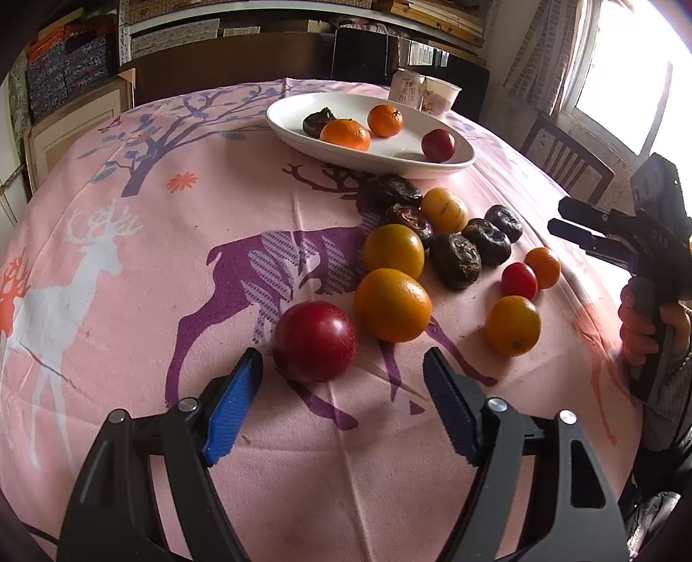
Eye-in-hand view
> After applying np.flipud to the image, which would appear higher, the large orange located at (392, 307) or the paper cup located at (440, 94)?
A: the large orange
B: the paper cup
A
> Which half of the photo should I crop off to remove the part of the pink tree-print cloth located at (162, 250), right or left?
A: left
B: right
A
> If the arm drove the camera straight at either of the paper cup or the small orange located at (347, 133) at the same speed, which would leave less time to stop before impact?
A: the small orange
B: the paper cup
A
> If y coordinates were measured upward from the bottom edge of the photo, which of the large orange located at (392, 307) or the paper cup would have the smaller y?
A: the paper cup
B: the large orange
B
